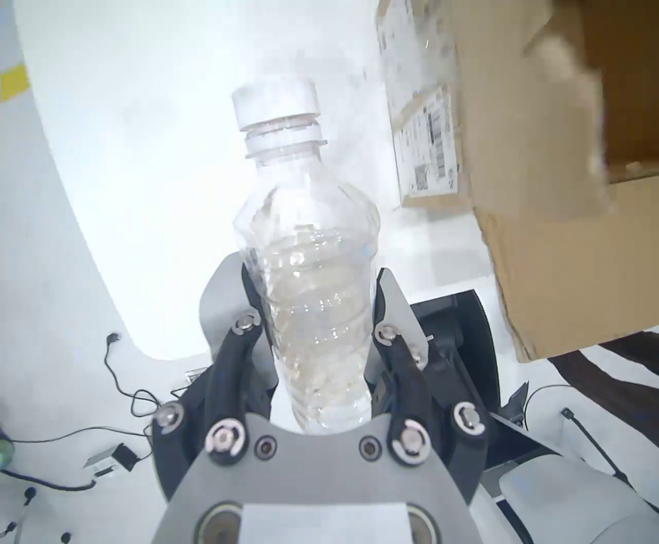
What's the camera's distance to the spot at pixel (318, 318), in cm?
9.9 cm
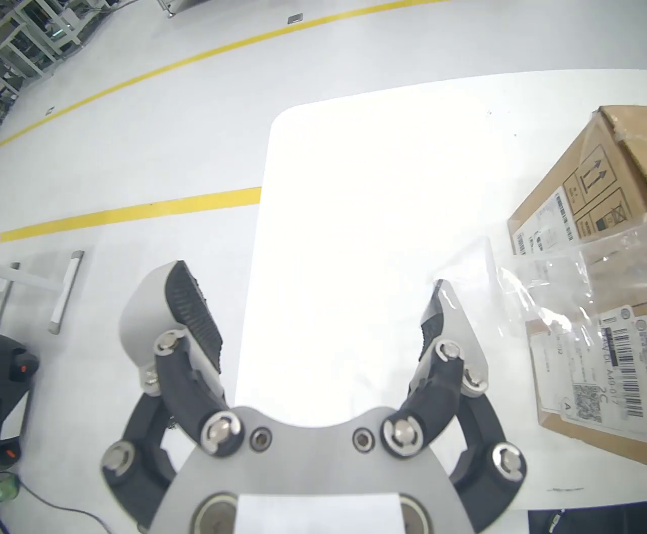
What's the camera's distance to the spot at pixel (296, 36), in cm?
161.6 cm
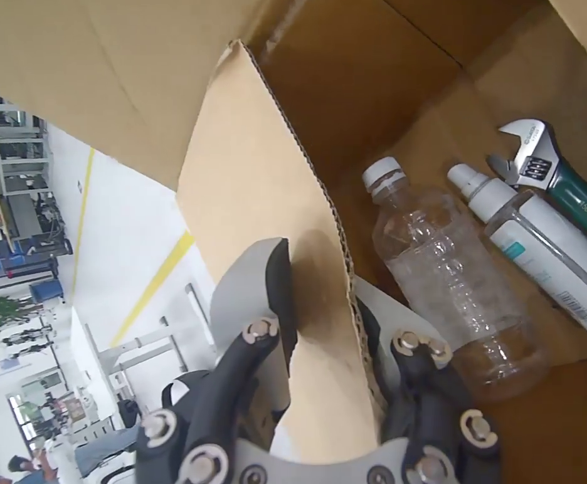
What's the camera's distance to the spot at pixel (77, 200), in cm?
301.3 cm
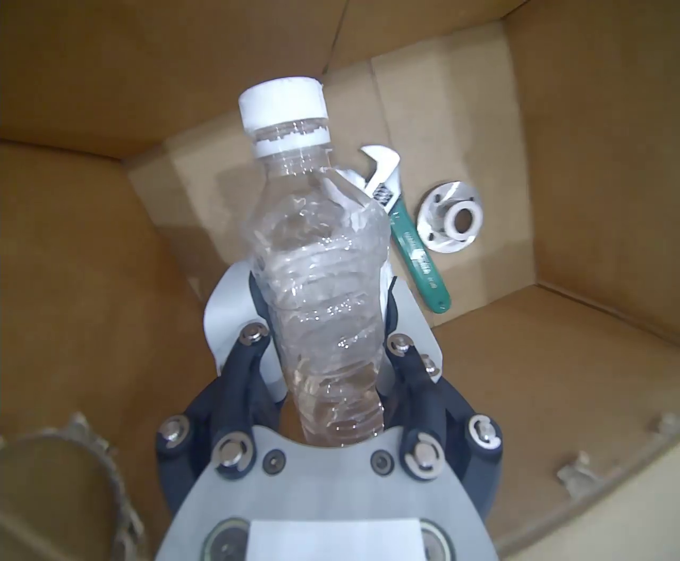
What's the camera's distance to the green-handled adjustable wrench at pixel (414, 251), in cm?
20.7 cm
